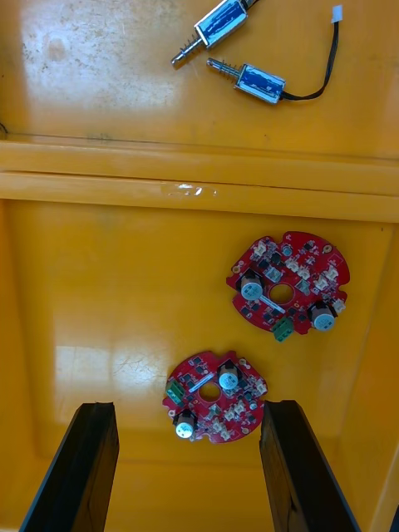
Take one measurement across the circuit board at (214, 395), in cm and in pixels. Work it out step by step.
Real size ≈ 9.1 cm
Endpoints: (184, 361), (248, 433)
Size in pixels = √((248 − 184)² + (433 − 361)²) = 96 px
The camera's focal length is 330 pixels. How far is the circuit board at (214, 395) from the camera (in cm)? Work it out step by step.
Distance from the camera = focal length × real size / size in pixels = 330 × 9.1 / 96 = 31.3 cm
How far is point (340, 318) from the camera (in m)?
0.276
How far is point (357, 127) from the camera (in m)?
0.229
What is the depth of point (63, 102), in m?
0.226
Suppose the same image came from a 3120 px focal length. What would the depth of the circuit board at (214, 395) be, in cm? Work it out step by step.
Distance from the camera = focal length × real size / size in pixels = 3120 × 9.1 / 96 = 295.8 cm
